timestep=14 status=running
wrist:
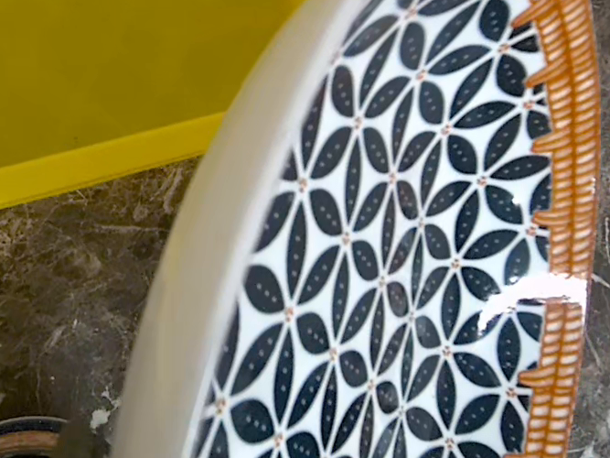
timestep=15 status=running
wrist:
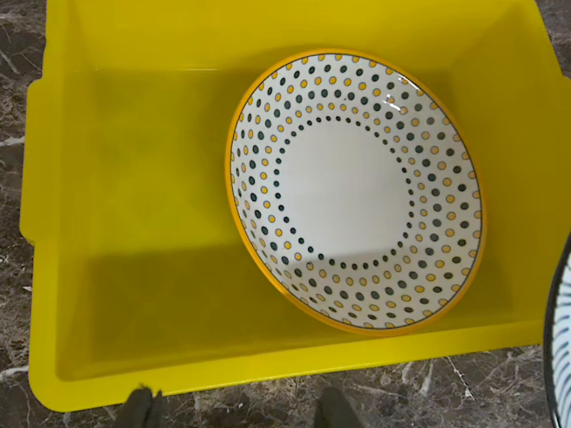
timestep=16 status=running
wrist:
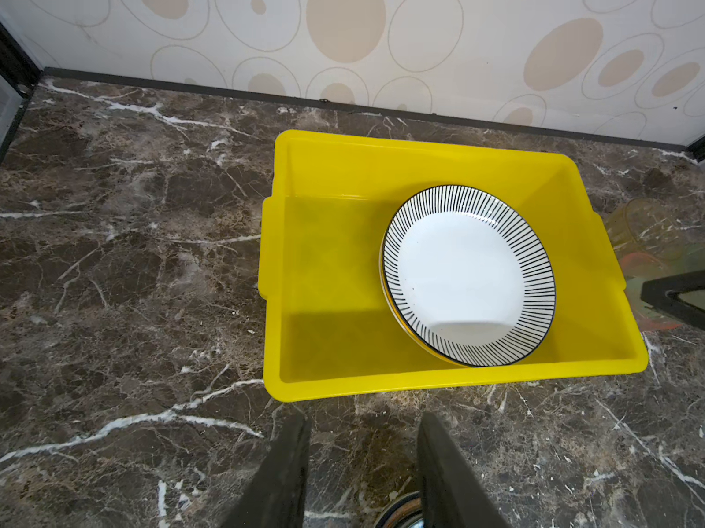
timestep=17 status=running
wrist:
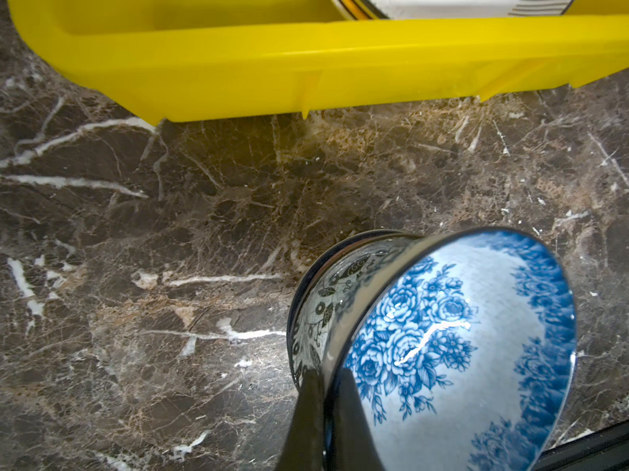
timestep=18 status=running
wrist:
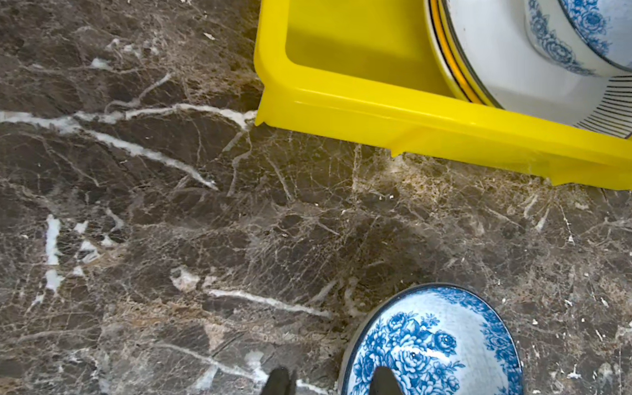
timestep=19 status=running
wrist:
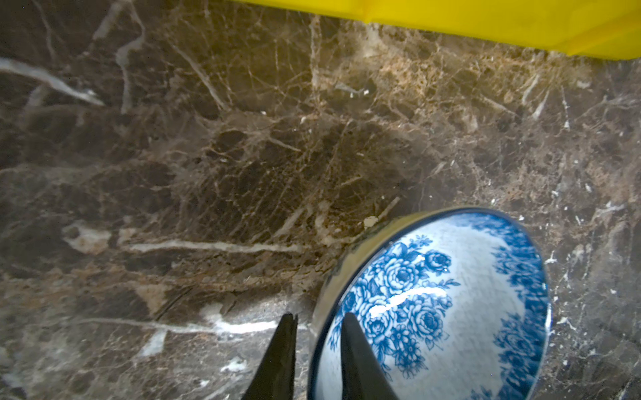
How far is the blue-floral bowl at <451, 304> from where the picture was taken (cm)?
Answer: Its depth is about 13.0 cm.
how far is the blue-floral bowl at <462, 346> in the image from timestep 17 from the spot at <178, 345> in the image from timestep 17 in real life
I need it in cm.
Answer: About 19.2 cm.
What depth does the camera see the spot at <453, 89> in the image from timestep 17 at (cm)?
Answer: Approximately 20.0 cm.
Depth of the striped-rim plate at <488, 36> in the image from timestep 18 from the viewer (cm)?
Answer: Roughly 27.6 cm from the viewpoint.
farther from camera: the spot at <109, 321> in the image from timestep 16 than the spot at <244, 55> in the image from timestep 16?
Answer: No.
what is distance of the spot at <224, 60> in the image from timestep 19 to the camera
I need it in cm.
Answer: Close to 10.6 cm.
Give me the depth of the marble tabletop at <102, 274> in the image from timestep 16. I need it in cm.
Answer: 32.8 cm, roughly.
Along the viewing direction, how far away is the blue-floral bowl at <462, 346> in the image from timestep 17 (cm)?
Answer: Roughly 13.7 cm.
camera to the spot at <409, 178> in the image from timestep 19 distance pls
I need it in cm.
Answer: I'd estimate 14.2 cm.
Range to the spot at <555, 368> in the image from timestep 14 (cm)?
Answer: The spot at <555, 368> in the image from timestep 14 sits about 23.8 cm away.
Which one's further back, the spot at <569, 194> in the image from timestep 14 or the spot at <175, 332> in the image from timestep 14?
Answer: The spot at <569, 194> in the image from timestep 14 is the farther one.
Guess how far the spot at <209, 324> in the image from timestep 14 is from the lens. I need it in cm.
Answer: The camera is 6.9 cm from the spot at <209, 324> in the image from timestep 14.
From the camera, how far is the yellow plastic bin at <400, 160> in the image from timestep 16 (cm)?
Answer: Somewhere near 34.2 cm.
